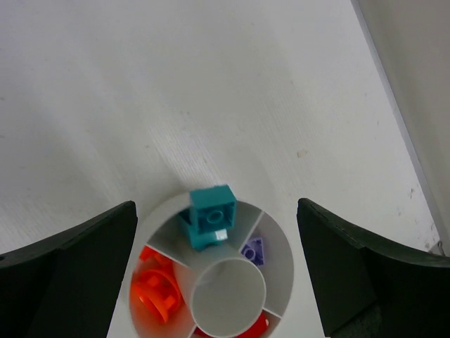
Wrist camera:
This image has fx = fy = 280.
Relative to my fingers, the small purple brick at pixel (253, 250) is on my right.
Measured left/right from the fingertips, the teal brick at pixel (211, 215) sits 0.7 cm left.
Distance from the claw tips to the round white bowl at pixel (228, 299) is estimated at 13.3 cm.
Along the gripper's pointing direction, the small purple brick at pixel (253, 250) lies ahead of the fingertips by 4.3 cm.
